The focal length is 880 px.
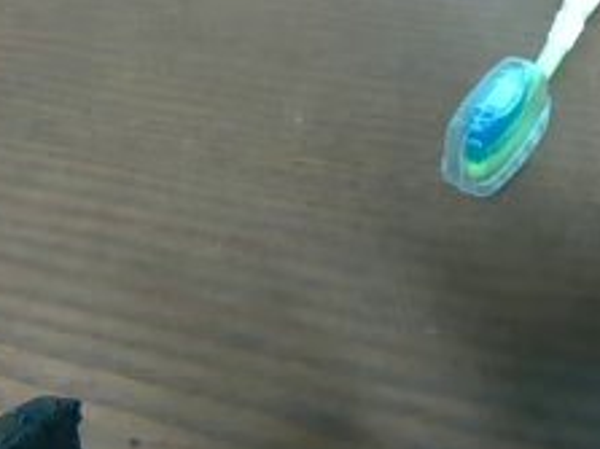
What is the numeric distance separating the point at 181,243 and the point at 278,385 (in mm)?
49

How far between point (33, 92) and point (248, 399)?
0.122 metres

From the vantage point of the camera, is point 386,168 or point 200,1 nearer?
point 386,168

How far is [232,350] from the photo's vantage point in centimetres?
22.7

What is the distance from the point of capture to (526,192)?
23.5cm

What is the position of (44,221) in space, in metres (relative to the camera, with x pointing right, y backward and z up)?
(-0.067, -0.255, 0.002)

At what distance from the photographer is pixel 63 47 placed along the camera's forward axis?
28.9 centimetres

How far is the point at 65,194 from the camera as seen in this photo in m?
0.259

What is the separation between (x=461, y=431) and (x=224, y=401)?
0.056 metres

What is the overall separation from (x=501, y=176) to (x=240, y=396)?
0.087 m

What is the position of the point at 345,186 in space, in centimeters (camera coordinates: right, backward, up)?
(1.3, -24.6, 1.1)

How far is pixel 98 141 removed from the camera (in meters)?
0.267

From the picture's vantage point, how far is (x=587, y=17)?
26.1cm

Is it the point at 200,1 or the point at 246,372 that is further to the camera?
the point at 200,1

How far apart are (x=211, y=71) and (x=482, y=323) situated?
0.116m

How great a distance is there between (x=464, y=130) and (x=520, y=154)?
0.061ft

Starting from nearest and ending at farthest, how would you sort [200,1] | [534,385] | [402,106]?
1. [534,385]
2. [402,106]
3. [200,1]

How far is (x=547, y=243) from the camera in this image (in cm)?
22.6

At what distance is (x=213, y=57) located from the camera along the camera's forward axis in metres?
0.277

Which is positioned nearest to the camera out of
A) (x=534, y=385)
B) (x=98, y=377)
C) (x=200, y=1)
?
(x=534, y=385)

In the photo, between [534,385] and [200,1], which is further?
[200,1]

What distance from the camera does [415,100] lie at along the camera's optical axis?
257mm

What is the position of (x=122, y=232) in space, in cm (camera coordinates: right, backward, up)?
(-4.6, -24.9, -0.1)
